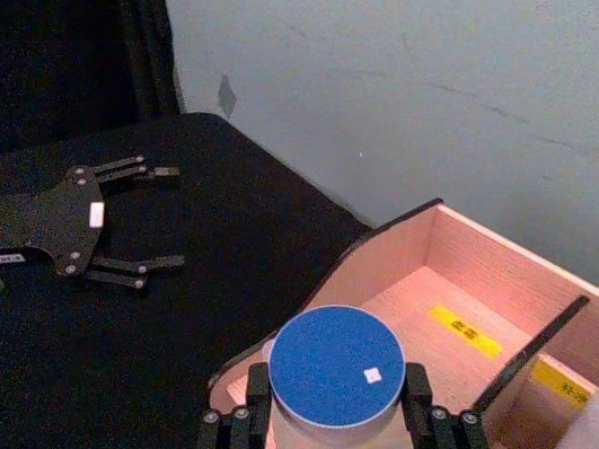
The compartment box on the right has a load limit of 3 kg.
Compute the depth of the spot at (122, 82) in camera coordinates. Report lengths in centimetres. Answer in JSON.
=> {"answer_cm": 84.3}
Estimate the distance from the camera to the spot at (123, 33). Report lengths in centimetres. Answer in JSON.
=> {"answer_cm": 80.1}
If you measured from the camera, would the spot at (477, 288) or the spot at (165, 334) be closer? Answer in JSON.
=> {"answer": "spot at (477, 288)"}
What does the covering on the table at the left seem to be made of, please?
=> Black fabric
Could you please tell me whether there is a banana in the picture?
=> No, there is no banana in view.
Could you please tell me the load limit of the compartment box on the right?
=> 3 kg
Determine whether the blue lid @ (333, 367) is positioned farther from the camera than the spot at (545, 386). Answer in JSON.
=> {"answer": false}
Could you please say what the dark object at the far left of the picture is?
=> A robot gripper
